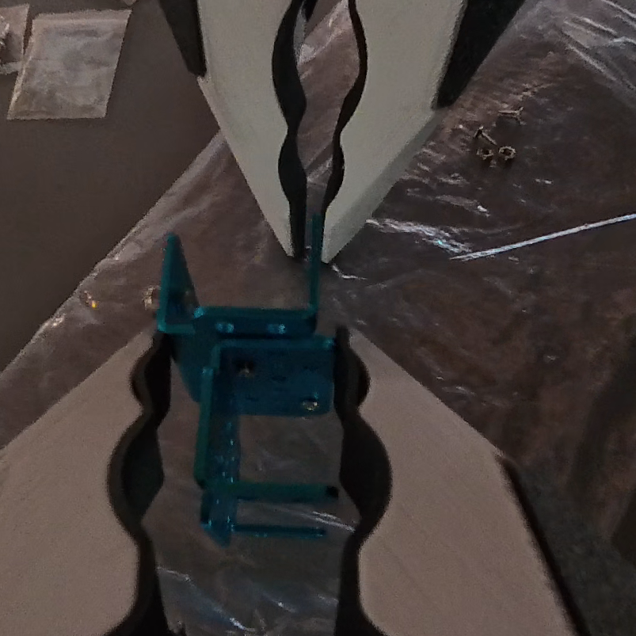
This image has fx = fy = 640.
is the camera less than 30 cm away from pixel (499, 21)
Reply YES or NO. YES
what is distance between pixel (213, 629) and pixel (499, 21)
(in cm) 15.9
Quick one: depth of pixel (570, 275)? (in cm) 21.7
